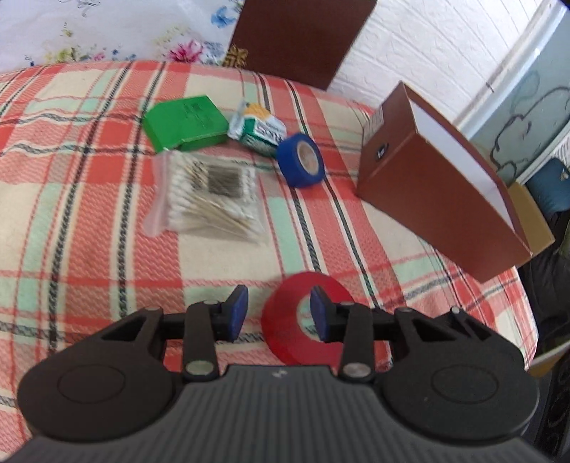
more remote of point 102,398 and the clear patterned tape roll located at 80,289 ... Not in the image.
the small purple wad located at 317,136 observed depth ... Not found.
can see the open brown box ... Yes.
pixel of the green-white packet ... 258,128
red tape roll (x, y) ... 285,331
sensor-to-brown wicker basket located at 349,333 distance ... Brown wicker basket not visible.
